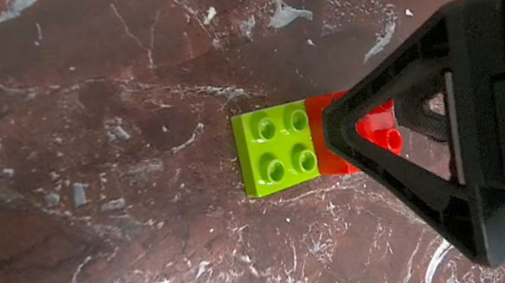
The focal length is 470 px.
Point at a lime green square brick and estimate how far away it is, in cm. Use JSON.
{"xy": [274, 140], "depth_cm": 18.9}
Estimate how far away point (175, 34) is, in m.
0.184
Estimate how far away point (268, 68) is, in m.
0.207
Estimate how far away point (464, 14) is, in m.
0.117
